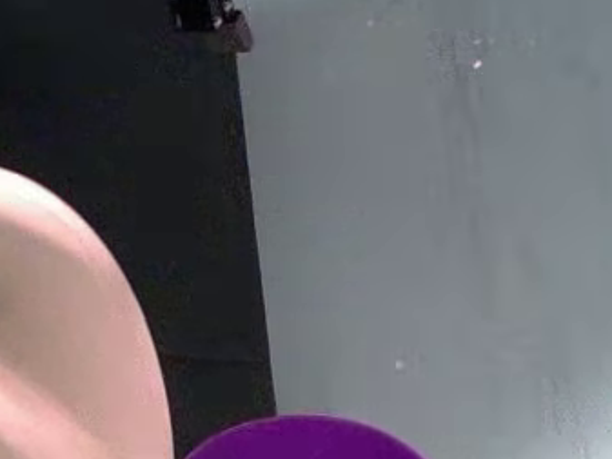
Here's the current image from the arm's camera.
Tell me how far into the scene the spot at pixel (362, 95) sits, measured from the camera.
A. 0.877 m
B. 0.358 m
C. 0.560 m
A
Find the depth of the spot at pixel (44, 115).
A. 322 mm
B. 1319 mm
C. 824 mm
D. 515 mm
A
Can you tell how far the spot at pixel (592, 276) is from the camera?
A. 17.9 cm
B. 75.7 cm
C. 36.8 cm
B
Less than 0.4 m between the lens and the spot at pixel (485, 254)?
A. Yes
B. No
B
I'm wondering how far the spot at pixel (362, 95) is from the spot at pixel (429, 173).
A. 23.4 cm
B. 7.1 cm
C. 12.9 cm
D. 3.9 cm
C
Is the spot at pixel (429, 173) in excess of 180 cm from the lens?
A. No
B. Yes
A
